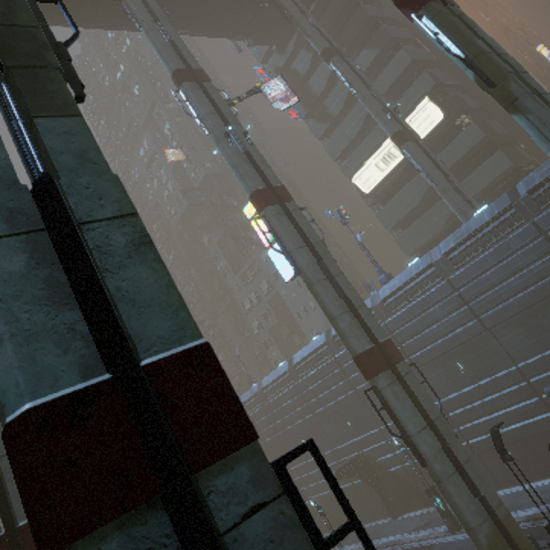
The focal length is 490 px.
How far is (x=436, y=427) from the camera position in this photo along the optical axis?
2131cm

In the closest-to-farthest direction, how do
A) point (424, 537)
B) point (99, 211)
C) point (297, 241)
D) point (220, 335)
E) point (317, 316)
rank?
point (99, 211) → point (297, 241) → point (424, 537) → point (317, 316) → point (220, 335)

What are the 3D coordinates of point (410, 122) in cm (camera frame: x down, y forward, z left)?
(-1315, 4305, -1118)

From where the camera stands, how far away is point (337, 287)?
23.2 m

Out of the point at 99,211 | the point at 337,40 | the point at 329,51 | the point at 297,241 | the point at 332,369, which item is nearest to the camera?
the point at 99,211

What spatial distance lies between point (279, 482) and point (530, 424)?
30.3 m

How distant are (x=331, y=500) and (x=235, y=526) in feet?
145

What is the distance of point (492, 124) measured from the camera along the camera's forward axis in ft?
138

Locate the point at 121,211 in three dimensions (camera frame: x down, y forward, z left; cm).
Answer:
(-77, 559, 187)

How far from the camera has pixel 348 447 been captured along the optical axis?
41916 mm

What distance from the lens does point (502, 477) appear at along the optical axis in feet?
110

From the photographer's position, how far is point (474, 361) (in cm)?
3275

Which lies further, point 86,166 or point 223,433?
point 86,166

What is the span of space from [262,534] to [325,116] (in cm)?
4917

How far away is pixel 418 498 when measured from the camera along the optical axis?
38.4 meters

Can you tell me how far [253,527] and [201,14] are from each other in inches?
1732

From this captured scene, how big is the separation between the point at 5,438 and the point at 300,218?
21.1m

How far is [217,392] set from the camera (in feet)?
16.4

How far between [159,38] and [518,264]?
24.0 meters

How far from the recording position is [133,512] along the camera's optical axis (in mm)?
4029

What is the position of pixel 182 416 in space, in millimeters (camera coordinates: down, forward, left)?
(1332, 4648, 914)

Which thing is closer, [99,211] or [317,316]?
[99,211]
